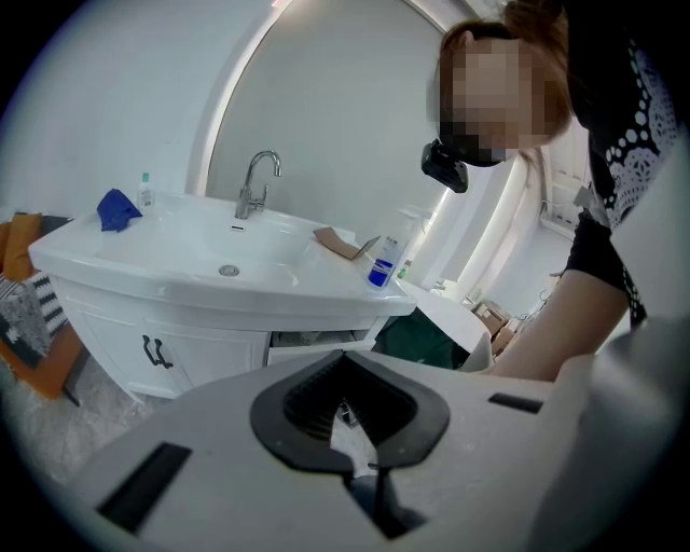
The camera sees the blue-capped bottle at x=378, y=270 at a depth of 44.3 centimetres.
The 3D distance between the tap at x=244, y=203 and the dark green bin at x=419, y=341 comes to 100.9 centimetres.
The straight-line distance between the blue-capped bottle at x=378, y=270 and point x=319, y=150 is 69.8 centimetres.
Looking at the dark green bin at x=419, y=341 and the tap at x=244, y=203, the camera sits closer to the tap.
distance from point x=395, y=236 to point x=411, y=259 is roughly 110.2 centimetres
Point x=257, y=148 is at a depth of 59.2 centimetres.
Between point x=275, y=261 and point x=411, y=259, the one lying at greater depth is point x=411, y=259.
